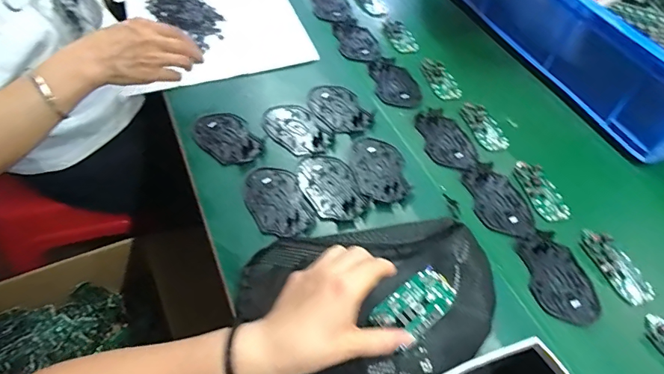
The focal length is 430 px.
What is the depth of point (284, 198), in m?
0.547
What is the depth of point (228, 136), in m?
0.604
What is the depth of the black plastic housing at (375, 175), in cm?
59.1
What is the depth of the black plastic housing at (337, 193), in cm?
56.8
